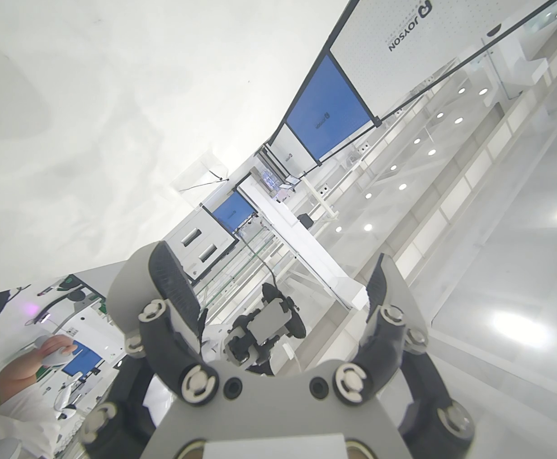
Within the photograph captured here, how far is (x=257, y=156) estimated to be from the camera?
3.892 m

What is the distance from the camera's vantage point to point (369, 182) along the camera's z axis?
248.55 inches

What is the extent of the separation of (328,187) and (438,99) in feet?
12.626

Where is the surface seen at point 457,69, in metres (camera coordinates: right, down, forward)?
(1.381, -1.240, 1.632)

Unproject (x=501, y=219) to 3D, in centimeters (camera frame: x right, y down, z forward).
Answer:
(411.0, -18.4, 373.3)

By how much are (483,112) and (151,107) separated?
284.53 inches

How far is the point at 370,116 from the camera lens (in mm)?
2245

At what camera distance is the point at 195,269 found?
114.7 cm

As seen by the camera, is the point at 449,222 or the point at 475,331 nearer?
the point at 475,331

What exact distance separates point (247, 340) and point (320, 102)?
2922 millimetres

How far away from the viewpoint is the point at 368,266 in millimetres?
4972

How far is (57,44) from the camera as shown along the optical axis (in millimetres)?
95

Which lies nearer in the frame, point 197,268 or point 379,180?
point 197,268

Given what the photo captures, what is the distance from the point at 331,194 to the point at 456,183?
2.850 metres

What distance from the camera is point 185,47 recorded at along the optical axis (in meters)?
0.158

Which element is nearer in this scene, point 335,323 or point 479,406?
point 479,406

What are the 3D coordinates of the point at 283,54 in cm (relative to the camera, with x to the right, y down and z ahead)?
(0.7, -24.2, 29.9)

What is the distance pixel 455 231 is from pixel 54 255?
5592mm

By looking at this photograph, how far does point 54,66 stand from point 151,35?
0.058 metres

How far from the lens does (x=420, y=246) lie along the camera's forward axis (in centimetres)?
431.6

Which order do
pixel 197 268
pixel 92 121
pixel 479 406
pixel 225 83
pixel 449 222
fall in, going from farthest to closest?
pixel 449 222
pixel 479 406
pixel 197 268
pixel 225 83
pixel 92 121

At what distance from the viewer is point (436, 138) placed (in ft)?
18.238

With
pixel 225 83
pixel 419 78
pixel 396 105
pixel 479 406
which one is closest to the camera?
pixel 225 83
